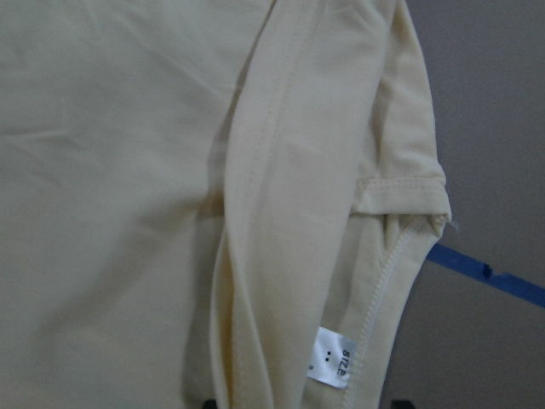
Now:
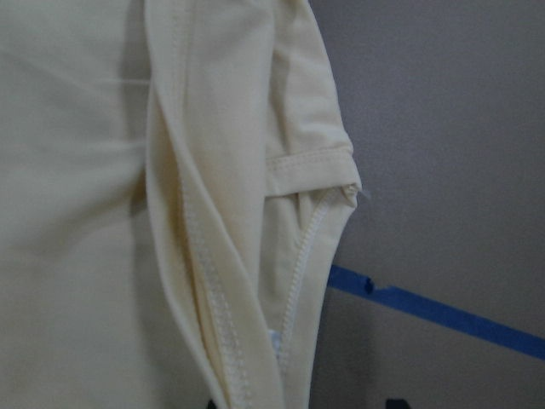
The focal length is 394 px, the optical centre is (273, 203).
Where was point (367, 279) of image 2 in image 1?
[485, 265]
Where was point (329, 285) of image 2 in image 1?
[453, 269]
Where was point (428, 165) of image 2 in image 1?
[532, 165]
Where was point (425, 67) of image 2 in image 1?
[523, 76]
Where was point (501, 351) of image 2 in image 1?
out of view
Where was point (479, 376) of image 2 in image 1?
out of view
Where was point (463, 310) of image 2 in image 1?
out of view
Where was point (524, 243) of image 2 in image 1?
out of view
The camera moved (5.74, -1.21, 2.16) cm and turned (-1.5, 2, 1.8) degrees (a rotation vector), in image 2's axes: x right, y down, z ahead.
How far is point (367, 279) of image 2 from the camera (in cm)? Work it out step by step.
Match in image 1: (485, 265)
Lens distortion: small
Without the rotation = (485, 265) rotated by (1.5, -2, -1.8) degrees = (469, 247)
Shift in x = 469 - 367 = 102 px
Pixels from centre = 469 - 273 = 196 px
Depth = (focal length × move right - pixels from centre × move ahead) / shift = (394 × 5.74 - 196 × 2.16) / 102 = (2261.56 - 423.36) / 102 = 1838.2 / 102 = 18.0 cm
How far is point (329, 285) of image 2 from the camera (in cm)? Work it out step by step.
Match in image 1: (453, 269)
Lens distortion: small
Without the rotation = (453, 269) rotated by (1.5, -2, -1.8) degrees = (438, 252)
Shift in x = 438 - 329 = 109 px
Pixels from centre = 438 - 273 = 165 px
Depth = (focal length × move right - pixels from centre × move ahead) / shift = (394 × 5.74 - 165 × 2.16) / 109 = (2261.56 - 356.4) / 109 = 1905.16 / 109 = 17.5 cm
